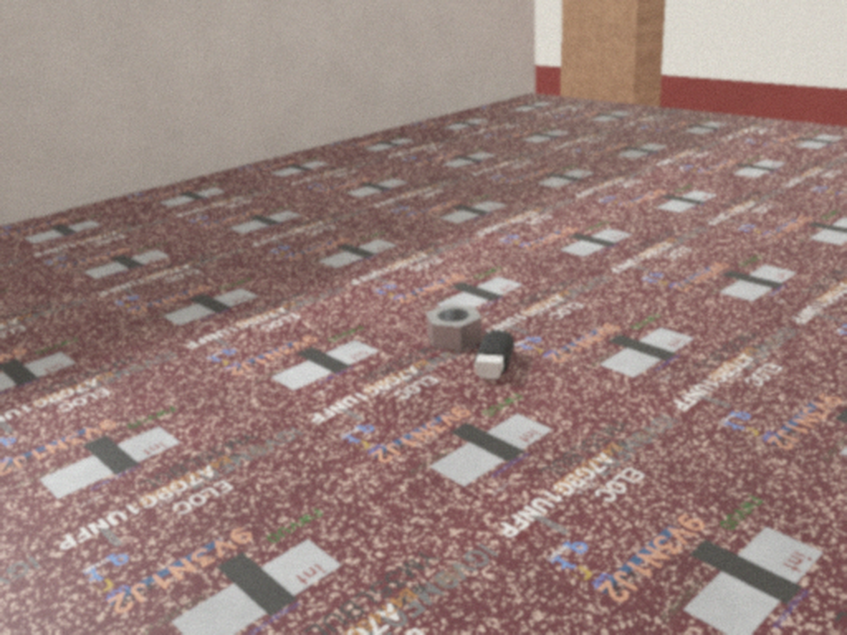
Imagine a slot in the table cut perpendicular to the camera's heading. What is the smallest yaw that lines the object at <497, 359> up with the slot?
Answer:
roughly 76°
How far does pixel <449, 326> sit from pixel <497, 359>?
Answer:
roughly 2.3 inches
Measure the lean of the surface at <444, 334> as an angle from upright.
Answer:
roughly 1°
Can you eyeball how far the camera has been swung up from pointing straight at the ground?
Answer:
roughly 65°
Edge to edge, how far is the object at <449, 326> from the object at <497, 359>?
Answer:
roughly 0.5 inches
